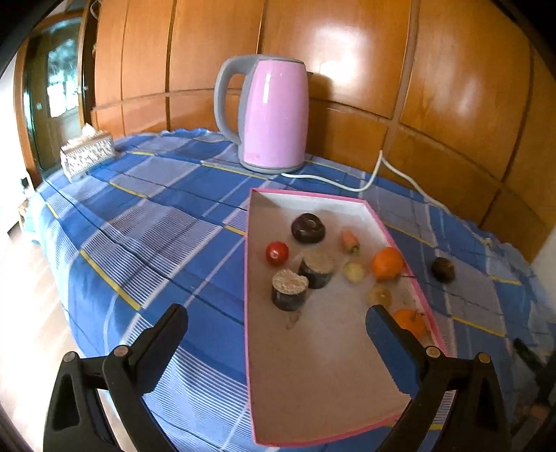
distant one of the red tomato seen at (277, 253), the small carrot seen at (349, 241) ... the small carrot
required jaw opening for the dark round fruit seen at (308, 228) ... 4.0 cm
closer: the pink-rimmed tray seen at (313, 389) or the dark round fruit seen at (308, 228) ... the pink-rimmed tray
viewer distance to the pink kettle seen at (275, 115) ... 33.6 cm
